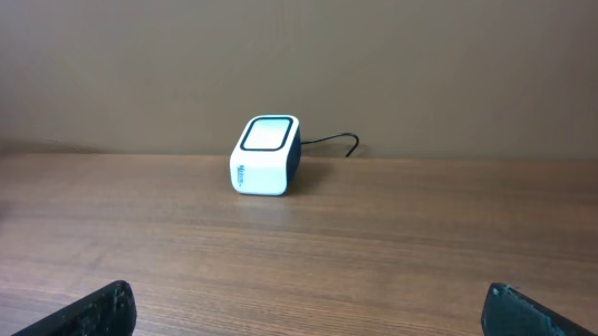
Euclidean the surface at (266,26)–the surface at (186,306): 43.8 cm.
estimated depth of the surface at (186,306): 35.6 cm.
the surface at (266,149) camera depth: 53.8 cm.
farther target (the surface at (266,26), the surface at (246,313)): The surface at (266,26).
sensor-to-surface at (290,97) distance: 63.2 cm.
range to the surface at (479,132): 56.9 cm.
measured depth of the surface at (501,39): 50.5 cm.
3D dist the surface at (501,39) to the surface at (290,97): 33.5 cm.
